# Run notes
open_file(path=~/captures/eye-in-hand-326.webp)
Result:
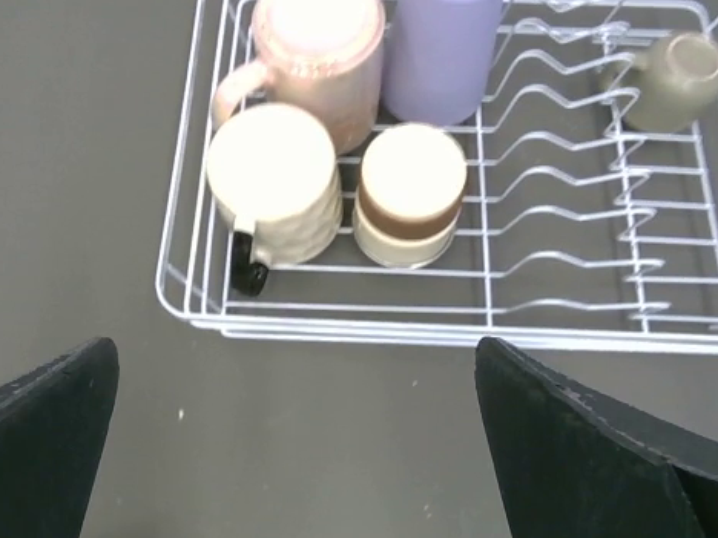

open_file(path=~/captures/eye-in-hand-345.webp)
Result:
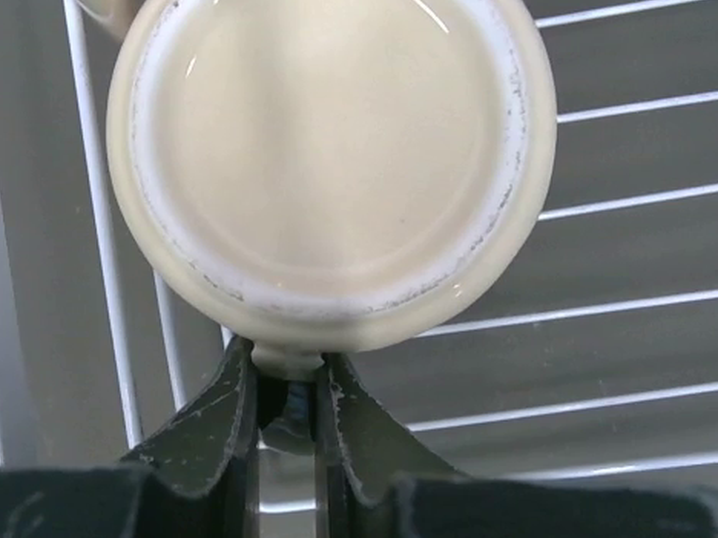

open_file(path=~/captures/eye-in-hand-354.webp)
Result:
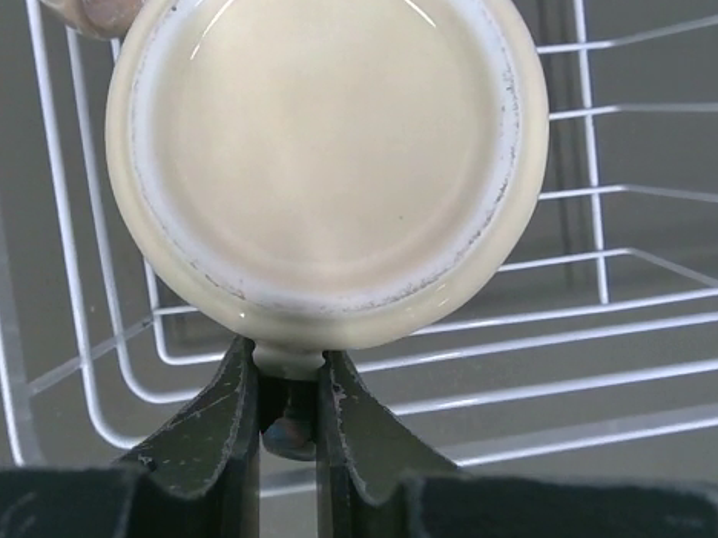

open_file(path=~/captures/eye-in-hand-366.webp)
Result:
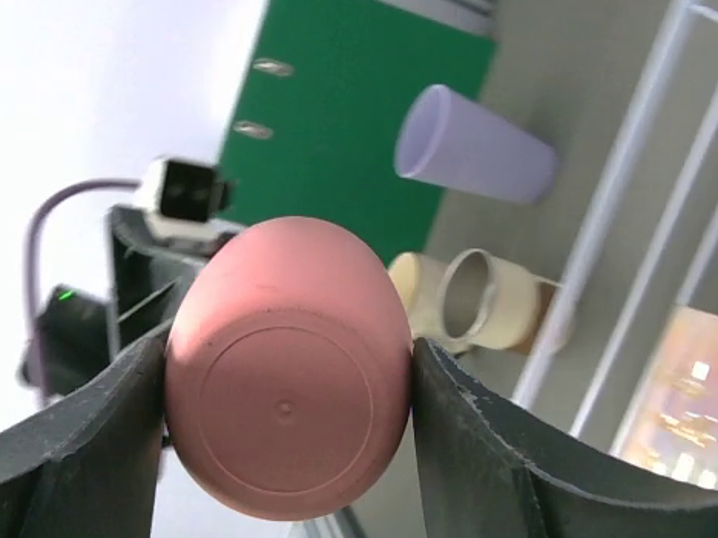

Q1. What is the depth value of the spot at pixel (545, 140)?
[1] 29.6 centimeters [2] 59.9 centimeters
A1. 2

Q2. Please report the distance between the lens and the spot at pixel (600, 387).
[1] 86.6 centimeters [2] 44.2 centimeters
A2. 2

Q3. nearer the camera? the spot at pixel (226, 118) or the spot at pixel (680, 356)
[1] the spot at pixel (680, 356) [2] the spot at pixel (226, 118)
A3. 1

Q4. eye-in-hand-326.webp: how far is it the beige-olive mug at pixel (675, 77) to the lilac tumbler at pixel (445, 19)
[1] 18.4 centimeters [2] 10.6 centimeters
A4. 1

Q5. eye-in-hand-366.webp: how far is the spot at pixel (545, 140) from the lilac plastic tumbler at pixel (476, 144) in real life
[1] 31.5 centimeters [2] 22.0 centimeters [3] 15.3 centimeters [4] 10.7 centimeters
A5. 4

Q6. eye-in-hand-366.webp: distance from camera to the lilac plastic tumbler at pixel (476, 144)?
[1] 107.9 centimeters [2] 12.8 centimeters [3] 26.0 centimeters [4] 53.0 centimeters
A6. 4

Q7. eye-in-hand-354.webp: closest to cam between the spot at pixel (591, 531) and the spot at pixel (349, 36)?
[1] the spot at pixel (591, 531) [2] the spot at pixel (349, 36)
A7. 1

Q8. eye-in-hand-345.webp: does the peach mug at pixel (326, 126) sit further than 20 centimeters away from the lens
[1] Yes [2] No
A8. 2

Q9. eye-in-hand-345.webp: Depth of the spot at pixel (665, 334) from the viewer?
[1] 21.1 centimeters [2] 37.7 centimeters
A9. 1

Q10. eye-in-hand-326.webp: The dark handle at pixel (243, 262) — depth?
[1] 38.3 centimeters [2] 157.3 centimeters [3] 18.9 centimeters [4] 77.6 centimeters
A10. 1

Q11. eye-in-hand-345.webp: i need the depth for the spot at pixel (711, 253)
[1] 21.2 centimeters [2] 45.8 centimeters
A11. 1

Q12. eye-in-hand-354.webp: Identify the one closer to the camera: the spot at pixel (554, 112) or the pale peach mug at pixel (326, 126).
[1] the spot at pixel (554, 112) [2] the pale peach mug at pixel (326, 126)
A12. 2

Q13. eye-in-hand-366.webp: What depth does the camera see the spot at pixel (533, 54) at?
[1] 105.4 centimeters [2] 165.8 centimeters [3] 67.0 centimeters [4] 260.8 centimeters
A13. 3

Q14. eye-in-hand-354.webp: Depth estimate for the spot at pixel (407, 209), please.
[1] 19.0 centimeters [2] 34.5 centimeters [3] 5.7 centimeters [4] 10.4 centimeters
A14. 4

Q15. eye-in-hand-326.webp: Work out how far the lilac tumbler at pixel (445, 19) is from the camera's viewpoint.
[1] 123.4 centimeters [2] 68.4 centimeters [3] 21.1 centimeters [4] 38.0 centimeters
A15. 4

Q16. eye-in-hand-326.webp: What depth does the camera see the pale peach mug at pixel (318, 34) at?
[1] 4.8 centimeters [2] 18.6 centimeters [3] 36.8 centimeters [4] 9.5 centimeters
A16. 3

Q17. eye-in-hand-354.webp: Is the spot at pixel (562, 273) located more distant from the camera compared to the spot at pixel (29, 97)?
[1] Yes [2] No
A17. 1

